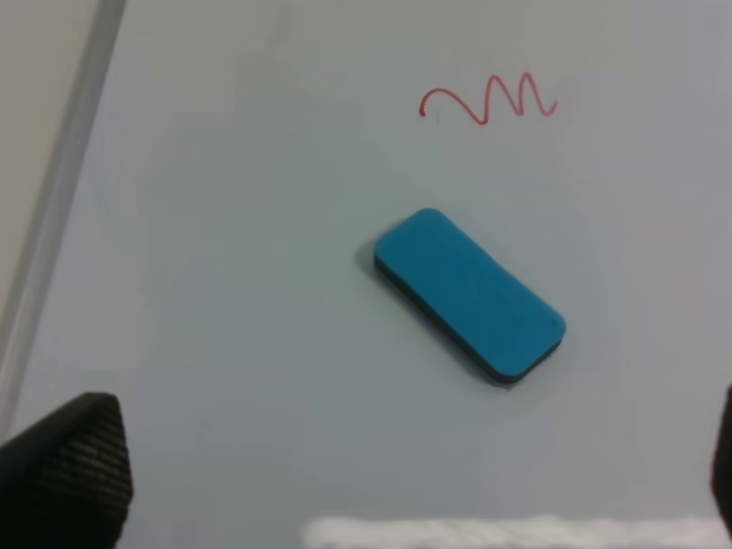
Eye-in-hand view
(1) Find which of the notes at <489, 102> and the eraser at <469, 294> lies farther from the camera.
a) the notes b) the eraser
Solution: a)
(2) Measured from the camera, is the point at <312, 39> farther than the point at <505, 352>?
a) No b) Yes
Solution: b)
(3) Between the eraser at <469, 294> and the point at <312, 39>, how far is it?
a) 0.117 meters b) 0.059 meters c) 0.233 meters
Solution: c)
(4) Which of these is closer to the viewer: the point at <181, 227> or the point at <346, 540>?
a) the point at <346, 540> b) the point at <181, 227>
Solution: a)
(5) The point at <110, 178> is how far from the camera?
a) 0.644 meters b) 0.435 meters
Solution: b)
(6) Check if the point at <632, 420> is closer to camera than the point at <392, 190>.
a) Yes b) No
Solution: a)
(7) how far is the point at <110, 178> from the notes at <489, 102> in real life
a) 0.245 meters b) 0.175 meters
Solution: a)
